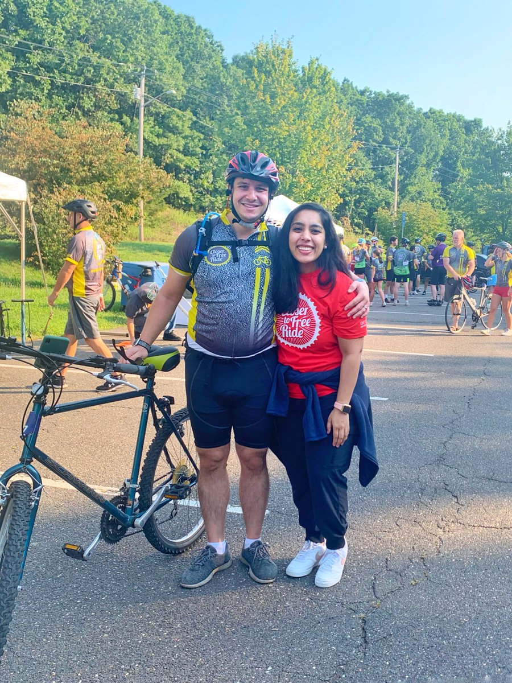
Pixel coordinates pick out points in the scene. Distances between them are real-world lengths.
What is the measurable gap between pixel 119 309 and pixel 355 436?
10.9 m

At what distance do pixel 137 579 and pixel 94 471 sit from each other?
1528mm

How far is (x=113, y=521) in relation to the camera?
122 inches

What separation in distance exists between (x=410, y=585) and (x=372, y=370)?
5.45 metres

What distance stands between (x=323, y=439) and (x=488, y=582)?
3.77ft

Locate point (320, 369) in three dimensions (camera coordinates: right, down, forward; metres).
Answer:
(0.31, 0.13, 3.09)

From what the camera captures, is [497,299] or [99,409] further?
[497,299]

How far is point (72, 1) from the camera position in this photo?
153 ft

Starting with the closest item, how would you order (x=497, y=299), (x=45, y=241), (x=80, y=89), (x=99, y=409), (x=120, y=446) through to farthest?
(x=120, y=446) → (x=99, y=409) → (x=497, y=299) → (x=45, y=241) → (x=80, y=89)

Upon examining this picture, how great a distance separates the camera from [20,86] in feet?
138

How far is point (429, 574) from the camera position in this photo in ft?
10.9

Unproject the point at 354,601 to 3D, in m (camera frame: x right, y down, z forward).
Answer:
(0.47, 1.25, 3.07)

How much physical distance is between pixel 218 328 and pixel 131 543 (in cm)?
148

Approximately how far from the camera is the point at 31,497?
2520mm

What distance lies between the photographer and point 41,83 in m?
43.0

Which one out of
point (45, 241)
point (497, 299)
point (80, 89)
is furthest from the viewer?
point (80, 89)

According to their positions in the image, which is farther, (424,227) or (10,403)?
(424,227)

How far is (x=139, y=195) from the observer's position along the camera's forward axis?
18891 millimetres

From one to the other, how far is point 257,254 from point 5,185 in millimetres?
7299

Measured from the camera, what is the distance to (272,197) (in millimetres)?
3172

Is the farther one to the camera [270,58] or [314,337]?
[270,58]

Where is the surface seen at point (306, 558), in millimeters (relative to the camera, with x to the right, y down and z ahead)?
(265, 1139, 3357)

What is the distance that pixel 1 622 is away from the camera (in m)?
2.33
